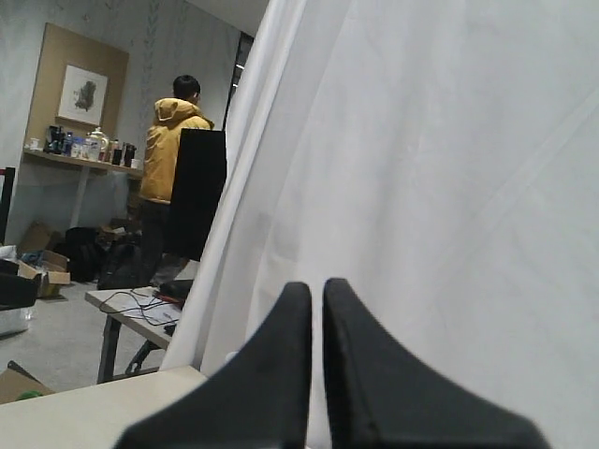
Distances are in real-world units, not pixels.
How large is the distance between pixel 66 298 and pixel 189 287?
2.78 m

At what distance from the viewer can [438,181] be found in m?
0.69

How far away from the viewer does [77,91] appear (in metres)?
5.00

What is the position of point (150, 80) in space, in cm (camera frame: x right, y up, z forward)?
(-175.4, 148.0, 549.1)

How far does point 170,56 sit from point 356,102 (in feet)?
17.51

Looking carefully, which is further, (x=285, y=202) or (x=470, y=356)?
(x=285, y=202)

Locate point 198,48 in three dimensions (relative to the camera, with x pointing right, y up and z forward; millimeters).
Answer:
(-1246, 1976, 5806)

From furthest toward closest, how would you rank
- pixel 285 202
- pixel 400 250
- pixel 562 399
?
pixel 285 202 → pixel 400 250 → pixel 562 399

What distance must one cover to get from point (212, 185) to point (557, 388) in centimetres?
100.5

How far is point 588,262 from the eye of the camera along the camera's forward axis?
1.876ft

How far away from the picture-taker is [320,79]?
0.83 metres

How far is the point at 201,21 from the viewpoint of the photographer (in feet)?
18.93

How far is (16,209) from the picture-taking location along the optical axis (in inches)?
189.96

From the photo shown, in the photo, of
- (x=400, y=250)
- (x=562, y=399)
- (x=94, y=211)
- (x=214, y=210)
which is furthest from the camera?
(x=94, y=211)

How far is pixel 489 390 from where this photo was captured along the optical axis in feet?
2.05

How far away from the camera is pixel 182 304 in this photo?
1.50 meters

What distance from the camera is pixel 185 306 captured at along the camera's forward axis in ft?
3.18

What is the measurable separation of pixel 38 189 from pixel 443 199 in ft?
16.99

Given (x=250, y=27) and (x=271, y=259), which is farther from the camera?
(x=250, y=27)

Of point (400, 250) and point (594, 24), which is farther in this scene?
point (400, 250)

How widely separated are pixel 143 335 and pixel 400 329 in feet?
2.56

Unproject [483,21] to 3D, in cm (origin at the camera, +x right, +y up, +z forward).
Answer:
(26.6, 26.6, 67.1)

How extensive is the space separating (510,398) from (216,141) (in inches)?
39.38
